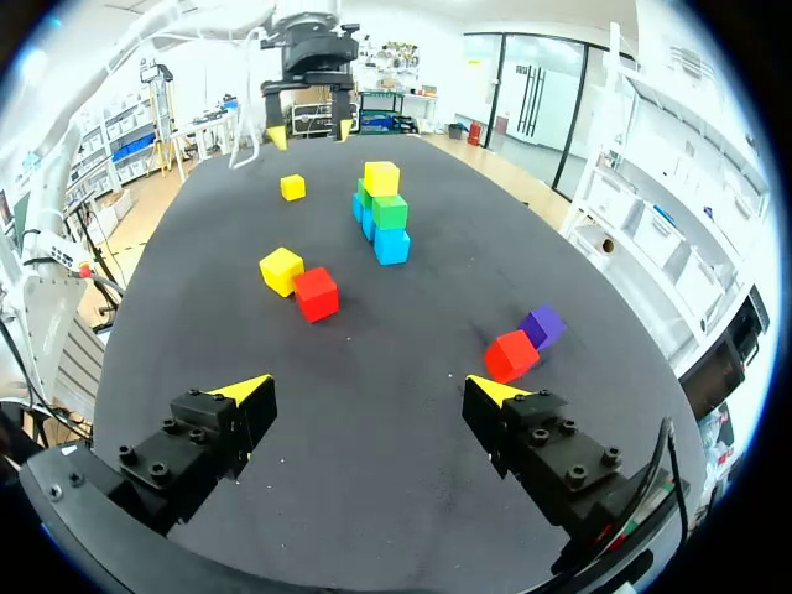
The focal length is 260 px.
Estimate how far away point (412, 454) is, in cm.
14.5
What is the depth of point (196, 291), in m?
0.23
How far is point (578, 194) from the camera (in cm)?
105.8
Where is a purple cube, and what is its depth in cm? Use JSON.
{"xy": [542, 324], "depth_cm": 19.6}
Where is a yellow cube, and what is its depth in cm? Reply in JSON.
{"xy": [281, 265], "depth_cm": 22.2}
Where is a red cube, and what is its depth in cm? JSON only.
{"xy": [314, 287], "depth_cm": 20.7}
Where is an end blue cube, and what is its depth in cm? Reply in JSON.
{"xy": [391, 244], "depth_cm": 26.5}
